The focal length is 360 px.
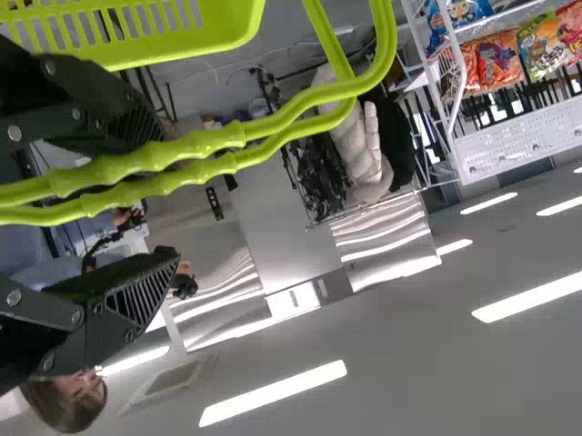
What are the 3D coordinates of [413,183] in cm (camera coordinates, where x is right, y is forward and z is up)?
(123.4, 358.0, 31.7)

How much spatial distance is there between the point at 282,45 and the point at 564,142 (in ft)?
7.226

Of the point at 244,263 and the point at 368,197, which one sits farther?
the point at 244,263

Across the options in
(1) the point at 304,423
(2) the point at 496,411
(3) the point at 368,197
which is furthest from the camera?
(3) the point at 368,197

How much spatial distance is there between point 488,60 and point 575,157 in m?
8.928

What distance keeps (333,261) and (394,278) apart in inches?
50.16

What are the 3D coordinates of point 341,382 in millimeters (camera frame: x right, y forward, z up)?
(394, 2739, -1300)

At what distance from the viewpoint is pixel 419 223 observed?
383.3 cm

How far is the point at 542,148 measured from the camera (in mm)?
1455

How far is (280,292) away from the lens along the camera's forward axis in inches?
153.86

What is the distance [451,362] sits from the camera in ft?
8.228

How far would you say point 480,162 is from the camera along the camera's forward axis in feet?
4.799

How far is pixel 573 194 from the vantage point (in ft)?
18.656

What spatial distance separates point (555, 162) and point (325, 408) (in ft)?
28.371

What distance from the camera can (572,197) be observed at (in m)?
5.542

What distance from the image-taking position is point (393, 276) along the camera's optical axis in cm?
391.3

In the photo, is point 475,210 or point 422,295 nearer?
point 422,295

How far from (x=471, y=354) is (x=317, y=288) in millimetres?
1691

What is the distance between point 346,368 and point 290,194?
266.1 cm

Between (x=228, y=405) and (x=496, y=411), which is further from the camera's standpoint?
(x=228, y=405)

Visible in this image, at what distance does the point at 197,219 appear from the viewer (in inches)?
150.32

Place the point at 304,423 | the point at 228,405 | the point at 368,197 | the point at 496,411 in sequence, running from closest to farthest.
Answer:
the point at 496,411
the point at 304,423
the point at 228,405
the point at 368,197

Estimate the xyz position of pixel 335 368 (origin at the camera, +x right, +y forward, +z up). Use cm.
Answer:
(36.6, 290.6, -125.8)
